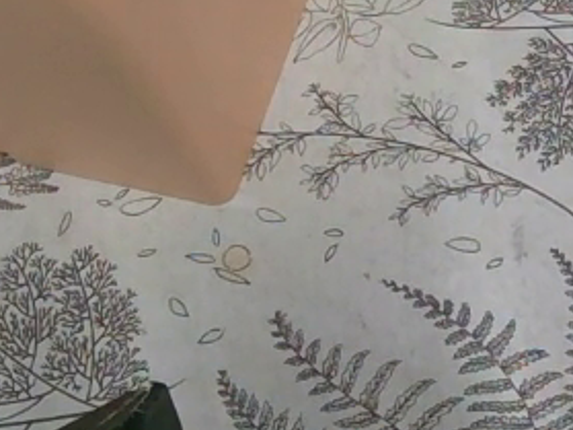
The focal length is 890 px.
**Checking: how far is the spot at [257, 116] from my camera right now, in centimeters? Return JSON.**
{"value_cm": 24.6}

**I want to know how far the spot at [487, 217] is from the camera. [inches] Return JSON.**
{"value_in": 8.7}

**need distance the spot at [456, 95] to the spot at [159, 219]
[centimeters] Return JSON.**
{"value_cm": 8.6}

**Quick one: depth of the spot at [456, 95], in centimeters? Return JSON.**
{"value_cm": 23.9}

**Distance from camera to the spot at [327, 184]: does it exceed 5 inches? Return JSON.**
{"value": true}

